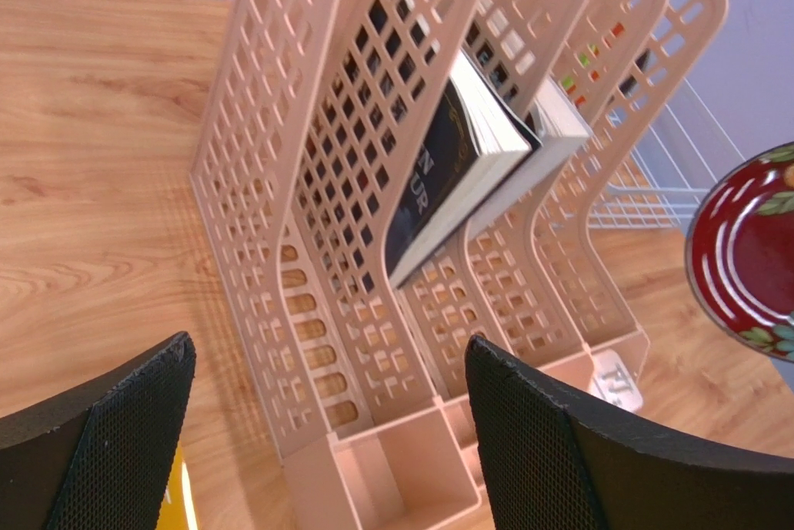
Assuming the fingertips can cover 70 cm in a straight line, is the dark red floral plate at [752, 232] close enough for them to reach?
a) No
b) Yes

b

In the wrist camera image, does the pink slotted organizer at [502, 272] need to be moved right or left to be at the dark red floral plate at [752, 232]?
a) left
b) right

b

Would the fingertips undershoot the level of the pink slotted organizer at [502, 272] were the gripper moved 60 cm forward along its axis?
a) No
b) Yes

a

